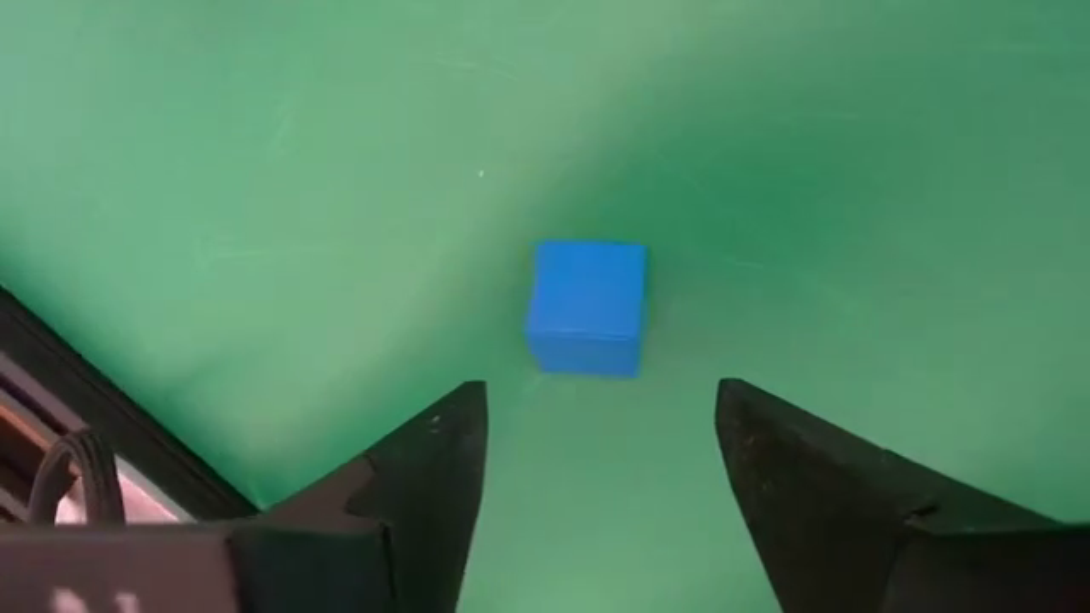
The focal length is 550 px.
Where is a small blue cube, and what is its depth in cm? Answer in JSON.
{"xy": [586, 305], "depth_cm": 11.9}
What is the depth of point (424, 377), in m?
0.166
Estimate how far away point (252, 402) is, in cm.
18.2
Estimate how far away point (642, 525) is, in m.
0.168
